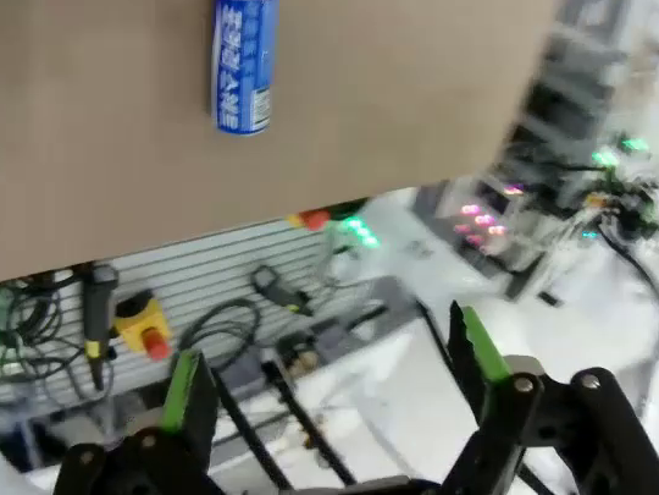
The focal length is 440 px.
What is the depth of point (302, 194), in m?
0.563
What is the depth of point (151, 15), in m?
0.321
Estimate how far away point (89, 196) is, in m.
0.385
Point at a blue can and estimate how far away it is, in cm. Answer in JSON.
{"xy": [245, 5], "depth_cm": 31.6}
